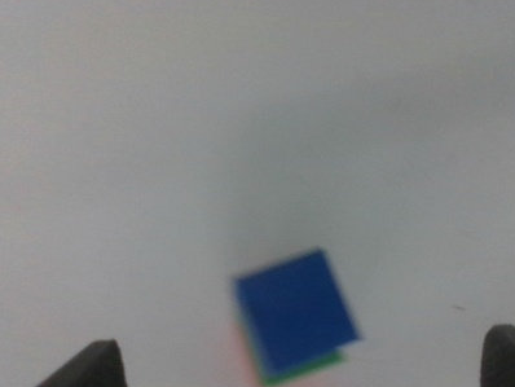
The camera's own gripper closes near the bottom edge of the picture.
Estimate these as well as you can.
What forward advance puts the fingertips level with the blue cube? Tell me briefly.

Close to 13.8 cm.

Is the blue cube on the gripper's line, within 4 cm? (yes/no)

No.

